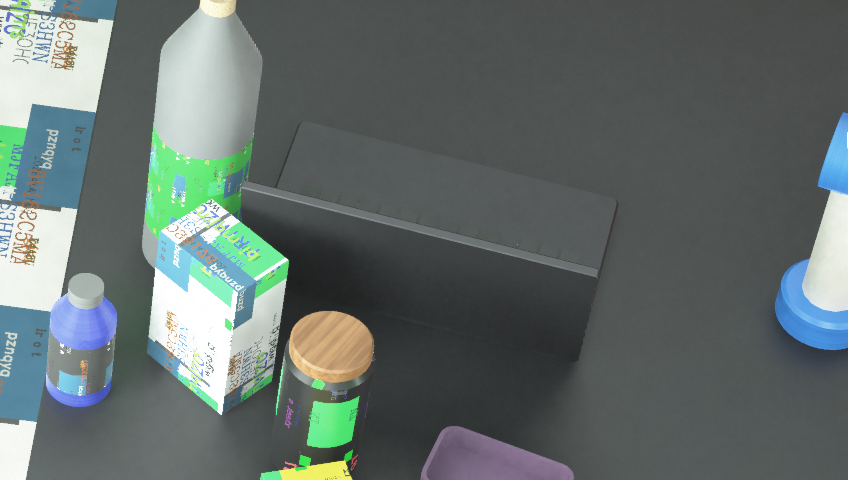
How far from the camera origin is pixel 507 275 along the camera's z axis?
2.833 metres

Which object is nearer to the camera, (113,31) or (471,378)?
(471,378)

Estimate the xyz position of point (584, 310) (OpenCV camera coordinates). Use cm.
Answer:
(13.8, 6.1, 285.9)

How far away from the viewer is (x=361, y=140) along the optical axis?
3119 millimetres

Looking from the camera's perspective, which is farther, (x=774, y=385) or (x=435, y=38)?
(x=435, y=38)

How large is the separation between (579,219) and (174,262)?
17.71 inches

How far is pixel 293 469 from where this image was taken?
276.7 cm

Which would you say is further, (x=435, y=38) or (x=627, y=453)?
(x=435, y=38)

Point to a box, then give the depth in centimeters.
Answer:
[216,306], 279.7 centimeters

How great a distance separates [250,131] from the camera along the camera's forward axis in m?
2.882

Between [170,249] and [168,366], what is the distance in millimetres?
139

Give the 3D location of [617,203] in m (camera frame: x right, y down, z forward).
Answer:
(0.181, -0.034, 3.106)

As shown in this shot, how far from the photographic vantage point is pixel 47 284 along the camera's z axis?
12.638 feet

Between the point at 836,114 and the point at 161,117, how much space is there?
738mm

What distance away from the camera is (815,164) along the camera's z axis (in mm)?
3195

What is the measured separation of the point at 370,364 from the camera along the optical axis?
2758mm

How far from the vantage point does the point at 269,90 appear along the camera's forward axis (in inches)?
124.73

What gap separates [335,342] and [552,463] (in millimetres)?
238
